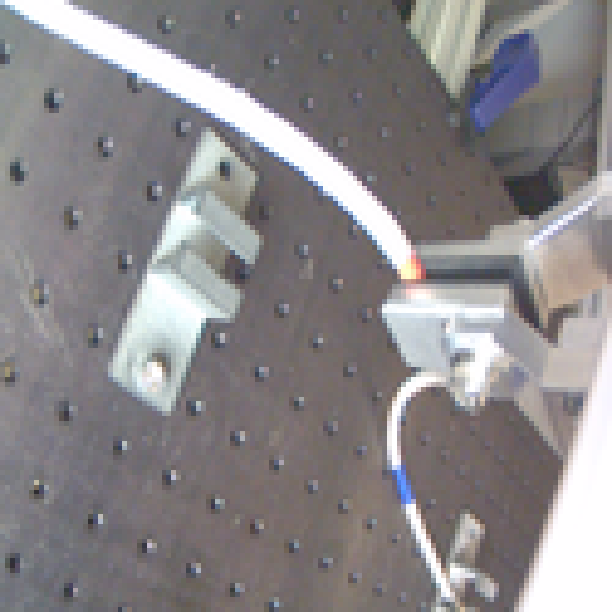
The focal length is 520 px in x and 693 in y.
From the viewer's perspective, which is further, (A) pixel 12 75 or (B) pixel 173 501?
(B) pixel 173 501

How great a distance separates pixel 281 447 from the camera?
0.251 m

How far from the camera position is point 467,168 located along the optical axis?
0.345 meters

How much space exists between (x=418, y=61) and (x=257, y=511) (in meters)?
0.226

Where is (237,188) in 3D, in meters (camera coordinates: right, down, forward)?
(-0.031, -0.040, 0.231)

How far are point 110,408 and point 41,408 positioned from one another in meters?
0.028

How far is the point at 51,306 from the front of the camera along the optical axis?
7.22 inches

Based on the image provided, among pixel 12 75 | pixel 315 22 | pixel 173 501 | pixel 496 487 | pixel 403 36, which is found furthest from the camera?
pixel 496 487

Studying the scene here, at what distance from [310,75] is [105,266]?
5.10 inches

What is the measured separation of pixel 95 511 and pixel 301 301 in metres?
0.123

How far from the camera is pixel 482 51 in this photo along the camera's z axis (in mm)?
872

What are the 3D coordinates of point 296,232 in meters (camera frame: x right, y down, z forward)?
(-0.005, -0.027, 0.255)

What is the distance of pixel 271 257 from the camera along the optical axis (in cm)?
24.6

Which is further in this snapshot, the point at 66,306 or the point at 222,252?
the point at 222,252

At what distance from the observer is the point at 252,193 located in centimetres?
23.9

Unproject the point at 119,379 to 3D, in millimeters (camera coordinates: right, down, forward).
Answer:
(-75, 22, 200)

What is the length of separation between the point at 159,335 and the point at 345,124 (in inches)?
5.26

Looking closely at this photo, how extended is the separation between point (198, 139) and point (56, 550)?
0.469 feet

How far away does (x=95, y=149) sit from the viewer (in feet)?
0.634

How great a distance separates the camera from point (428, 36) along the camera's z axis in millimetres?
362

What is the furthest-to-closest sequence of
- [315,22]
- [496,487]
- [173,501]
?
[496,487] > [315,22] > [173,501]

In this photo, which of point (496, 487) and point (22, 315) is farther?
point (496, 487)

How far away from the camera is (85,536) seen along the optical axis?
7.51 inches
